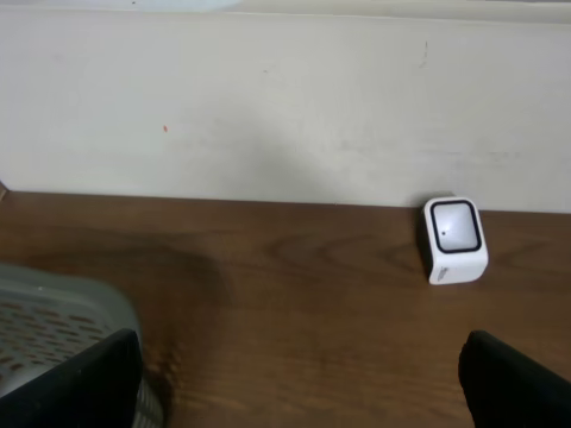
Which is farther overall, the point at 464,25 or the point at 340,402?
the point at 340,402

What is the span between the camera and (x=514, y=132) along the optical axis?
55.7 cm

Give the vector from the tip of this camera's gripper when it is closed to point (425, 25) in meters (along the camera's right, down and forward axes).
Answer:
(0.159, -0.250, 0.341)

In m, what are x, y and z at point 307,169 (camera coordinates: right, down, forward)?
(0.038, -0.076, 0.657)

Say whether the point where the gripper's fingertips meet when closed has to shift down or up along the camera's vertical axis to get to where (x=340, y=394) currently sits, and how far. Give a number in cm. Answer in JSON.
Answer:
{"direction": "down", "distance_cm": 21.7}

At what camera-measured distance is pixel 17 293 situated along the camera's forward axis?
0.319 meters

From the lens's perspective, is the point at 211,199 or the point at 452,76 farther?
the point at 211,199

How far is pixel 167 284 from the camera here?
25.11 inches

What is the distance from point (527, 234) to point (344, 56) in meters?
0.479

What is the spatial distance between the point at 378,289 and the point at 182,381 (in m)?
0.328

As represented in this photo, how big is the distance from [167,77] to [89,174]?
29.2cm

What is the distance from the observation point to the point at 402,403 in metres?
0.525

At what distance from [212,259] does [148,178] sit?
0.638ft

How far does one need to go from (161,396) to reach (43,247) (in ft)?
1.154

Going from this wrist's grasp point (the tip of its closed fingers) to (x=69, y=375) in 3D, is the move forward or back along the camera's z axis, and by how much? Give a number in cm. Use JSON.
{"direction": "back", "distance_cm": 2.4}

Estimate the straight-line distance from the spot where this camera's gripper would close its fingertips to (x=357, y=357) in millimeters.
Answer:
510

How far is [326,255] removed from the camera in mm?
665

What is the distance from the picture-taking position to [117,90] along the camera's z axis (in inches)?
21.77

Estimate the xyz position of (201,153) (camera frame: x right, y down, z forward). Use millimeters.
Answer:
(-138, -100, 645)

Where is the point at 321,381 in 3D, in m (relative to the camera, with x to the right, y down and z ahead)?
(0.052, 0.237, 0.545)

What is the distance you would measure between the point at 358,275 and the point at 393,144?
0.720ft

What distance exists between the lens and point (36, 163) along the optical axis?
0.699 metres

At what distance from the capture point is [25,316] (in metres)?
0.363

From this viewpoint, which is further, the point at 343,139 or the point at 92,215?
the point at 92,215

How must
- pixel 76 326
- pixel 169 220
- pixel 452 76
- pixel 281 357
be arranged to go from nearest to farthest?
pixel 76 326, pixel 452 76, pixel 281 357, pixel 169 220

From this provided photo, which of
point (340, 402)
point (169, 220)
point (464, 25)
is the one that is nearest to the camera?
point (464, 25)

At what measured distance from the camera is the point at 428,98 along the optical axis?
519 mm
